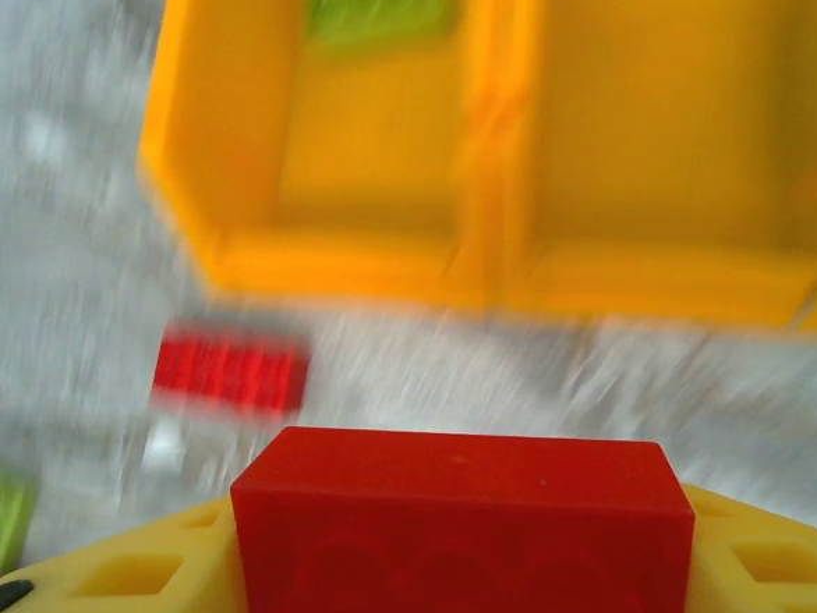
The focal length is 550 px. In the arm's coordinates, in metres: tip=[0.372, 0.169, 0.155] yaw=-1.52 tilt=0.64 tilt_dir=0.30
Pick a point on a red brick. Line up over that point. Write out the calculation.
Red brick: pixel (460, 535)
Where the gripper would land: (454, 518)
Error right in the image ≈ 0.006 m
Error up in the image ≈ 0.004 m
Image right, in the arm's axes = (cos(yaw), sin(yaw)) = (cos(-1.52), sin(-1.52)) = (0.051, -0.999)
Image up, in the arm's axes = (-sin(yaw), cos(yaw)) = (0.999, 0.051)
Move = error right × image right + error up × image up = 0.006 × (0.051, -0.999) + 0.004 × (0.999, 0.051) = (0.004, -0.006) m
New position = tip + move = (0.372, 0.169) + (0.004, -0.006) = (0.376, 0.163) m
Distance to move = √(0.004² + (-0.006)²) = 0.007 m
Lined up before moving (within 0.02 m)? 0.007 < 0.02, so yes
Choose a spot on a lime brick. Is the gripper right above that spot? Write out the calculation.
Lime brick: pixel (377, 6)
Where the gripper would land: (454, 518)
Error right in the image ≈ -0.049 m
Error up in the image ≈ 0.192 m
Image right, in the arm's axes = (cos(yaw), sin(yaw)) = (cos(-1.52), sin(-1.52)) = (0.051, -0.999)
Image up, in the arm's axes = (-sin(yaw), cos(yaw)) = (0.999, 0.051)
Move = error right × image right + error up × image up = -0.049 × (0.051, -0.999) + 0.192 × (0.999, 0.051) = (0.189, 0.059) m
New position = tip + move = (0.372, 0.169) + (0.189, 0.059) = (0.561, 0.228) m
Distance to move = √(0.189² + 0.059²) = 0.198 m
Lined up (within 0.02 m)? 0.198 ≥ 0.02, so no
